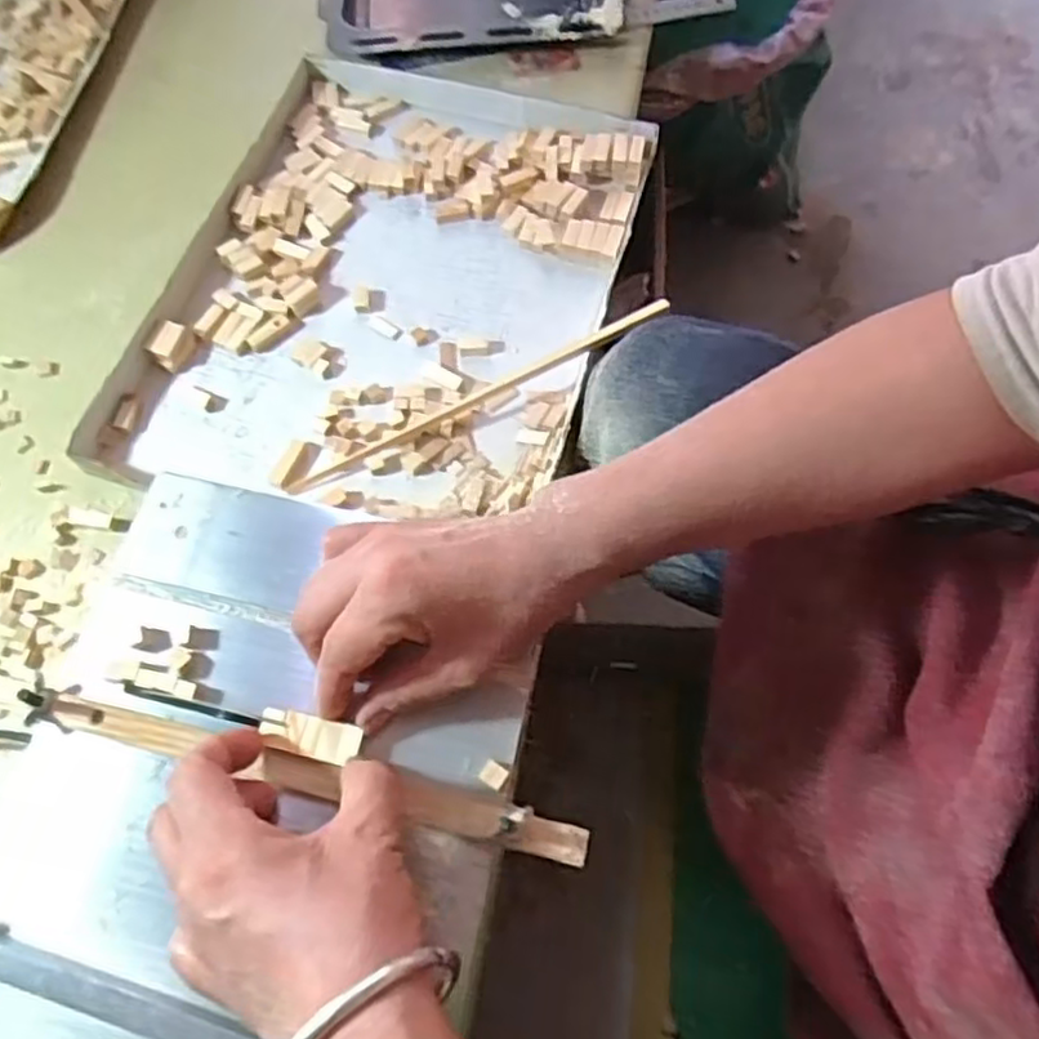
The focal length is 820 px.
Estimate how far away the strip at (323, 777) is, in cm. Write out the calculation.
Opposite edges: (41, 702), (588, 846)
Actual span ≈ 25.9 cm
Span in pixels = √((588 − 41)² + (846 − 702)²) = 566 px
Distance from the camera = focal length × actual span / span in pixels = 820 × 25.9 / 566 = 37.5 cm
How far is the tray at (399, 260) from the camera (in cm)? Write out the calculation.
Opposite edges: (69, 453), (647, 127)
Actual span ≈ 49.2 cm
Span in pixels = √((647 − 69)² + (453 − 127)²) = 664 px
Distance from the camera = focal length × actual span / span in pixels = 820 × 49.2 / 664 = 60.8 cm
